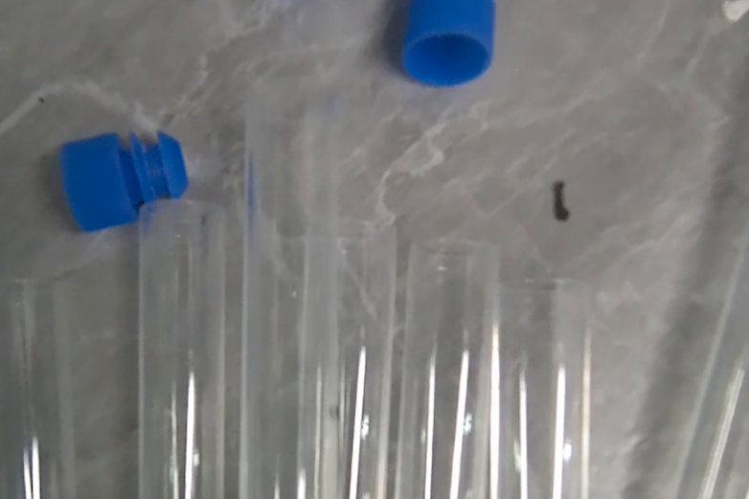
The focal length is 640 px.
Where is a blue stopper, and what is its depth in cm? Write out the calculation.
Location: (453, 5)
Edge pixels: (409, 8), (495, 20)
Size in the image = √((495 − 409)² + (20 − 8)²) = 87 px
True size ≈ 1.5 cm
Distance = focal length × true size ÷ size in the image = 640 × 1.5 ÷ 87 = 11.0 cm
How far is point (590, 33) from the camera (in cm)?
12.0
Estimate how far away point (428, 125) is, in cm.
12.1
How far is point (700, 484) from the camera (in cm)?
11.2
